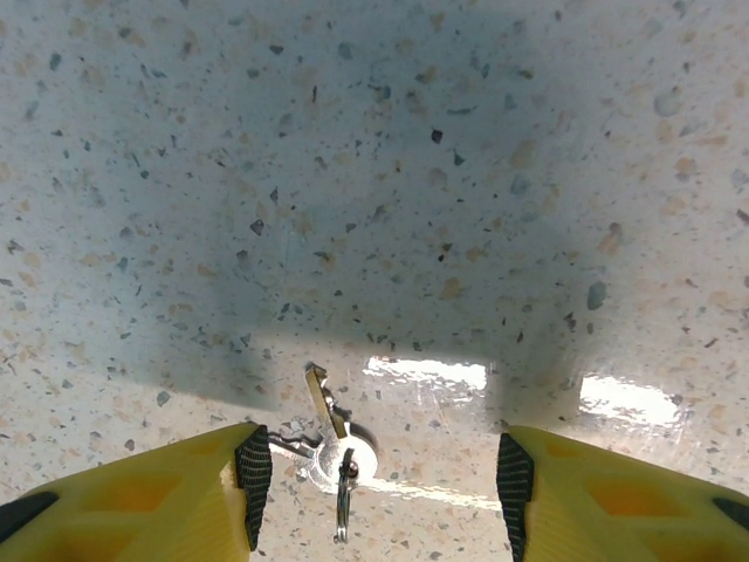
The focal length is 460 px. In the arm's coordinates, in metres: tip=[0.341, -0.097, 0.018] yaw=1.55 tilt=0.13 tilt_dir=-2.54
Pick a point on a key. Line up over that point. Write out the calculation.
Key: pixel (318, 459)
Where the gripper would land: (383, 423)
Error right in the picture ≈ -0.015 m
Error up in the picture ≈ -0.012 m
Picture right, in the arm's axes = (cos(yaw), sin(yaw)) = (cos(1.55), sin(1.55)) = (0.021, 1.000)
Picture up, in the arm's axes = (-sin(yaw), cos(yaw)) = (-1.000, 0.021)
Move = error right × picture right + error up × picture up = -0.015 × (0.021, 1.000) + (-0.012) × (-1.000, 0.021) = (0.012, -0.015) m
Goal = tip + move = (0.341, -0.097) + (0.012, -0.015) = (0.353, -0.112) m
Distance to move = √(0.012² + (-0.015)²) = 0.019 m
Lined up already (within 0.02 m)? 0.019 < 0.02, so yes
